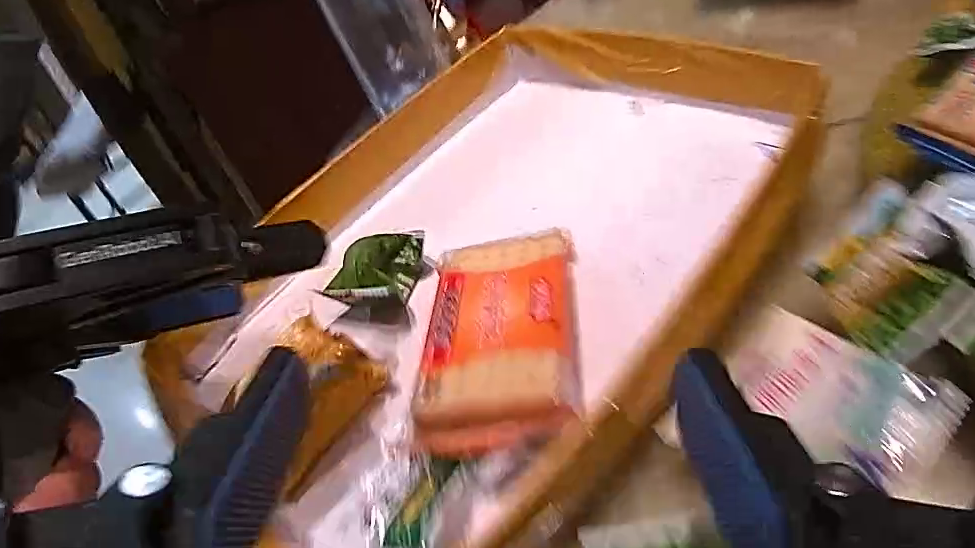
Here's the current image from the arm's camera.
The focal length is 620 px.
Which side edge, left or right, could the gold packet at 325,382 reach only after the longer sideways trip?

right

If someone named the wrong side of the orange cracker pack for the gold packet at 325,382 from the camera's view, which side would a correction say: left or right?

left

